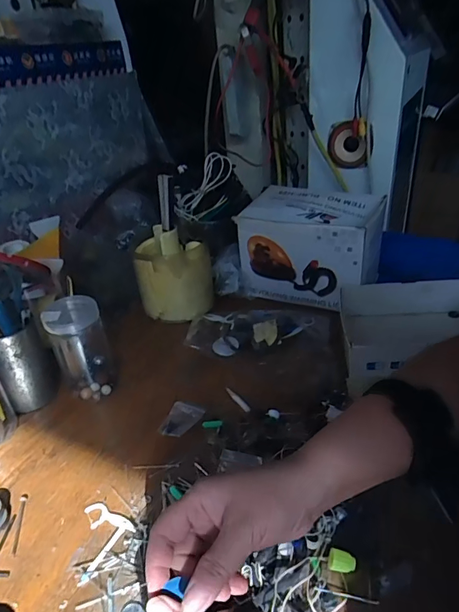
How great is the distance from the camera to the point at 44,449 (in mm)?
479

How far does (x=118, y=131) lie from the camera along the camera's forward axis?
2.667ft

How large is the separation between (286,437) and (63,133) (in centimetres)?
60.6

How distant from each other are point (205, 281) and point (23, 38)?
47.8 centimetres

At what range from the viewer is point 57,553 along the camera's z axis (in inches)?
14.69

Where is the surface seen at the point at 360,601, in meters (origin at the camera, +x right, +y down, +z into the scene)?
(0.100, 0.227, 0.310)

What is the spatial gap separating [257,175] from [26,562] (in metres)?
0.687

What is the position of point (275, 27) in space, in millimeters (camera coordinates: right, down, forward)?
(79, -474, 738)

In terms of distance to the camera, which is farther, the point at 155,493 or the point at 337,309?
the point at 337,309

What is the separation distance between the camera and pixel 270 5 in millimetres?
714

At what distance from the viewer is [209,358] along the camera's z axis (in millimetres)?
578

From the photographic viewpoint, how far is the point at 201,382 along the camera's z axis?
54.8cm

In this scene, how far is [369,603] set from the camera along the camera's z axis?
30.9 cm

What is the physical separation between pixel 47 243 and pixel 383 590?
0.543m

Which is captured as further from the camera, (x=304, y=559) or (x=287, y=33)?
(x=287, y=33)

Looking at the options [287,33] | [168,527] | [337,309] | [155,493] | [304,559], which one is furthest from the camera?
[287,33]

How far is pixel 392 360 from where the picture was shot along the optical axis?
1.649ft

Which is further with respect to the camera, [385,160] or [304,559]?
[385,160]

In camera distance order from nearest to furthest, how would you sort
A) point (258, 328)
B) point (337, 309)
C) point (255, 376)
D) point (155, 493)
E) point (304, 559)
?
point (304, 559), point (155, 493), point (255, 376), point (258, 328), point (337, 309)

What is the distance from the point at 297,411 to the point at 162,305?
28.5 cm

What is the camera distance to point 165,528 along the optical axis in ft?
0.876

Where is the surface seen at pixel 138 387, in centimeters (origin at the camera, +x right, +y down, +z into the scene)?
(-12.0, 10.7, 55.1)

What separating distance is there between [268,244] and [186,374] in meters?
0.240
